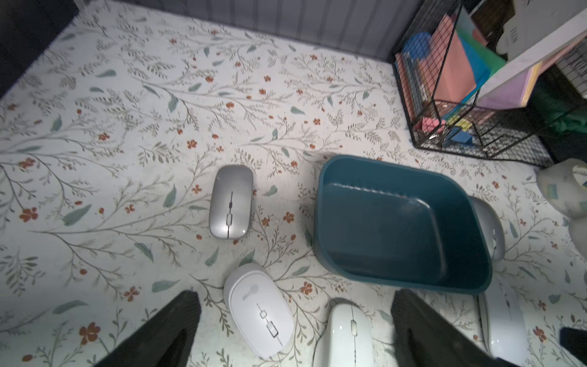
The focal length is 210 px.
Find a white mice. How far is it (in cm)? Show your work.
Location: (345, 343)
Edge pixels: (323, 335), (371, 335)
Span in pixels = 371 - 323 = 48 px
True span ~ 5.8 cm
Distance = focal length * true span / span in pixels = 210 * 5.8 / 48 = 25.4 cm
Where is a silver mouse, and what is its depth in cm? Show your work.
Location: (233, 182)
Edge pixels: (226, 239), (235, 164)
Span in pixels = sqrt((235 - 226)**2 + (239 - 164)**2) = 76 px
True span ~ 10.4 cm
Distance = focal length * true span / span in pixels = 210 * 10.4 / 76 = 28.7 cm
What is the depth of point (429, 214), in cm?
36.4
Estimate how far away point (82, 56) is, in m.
0.378
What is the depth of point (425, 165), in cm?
42.1
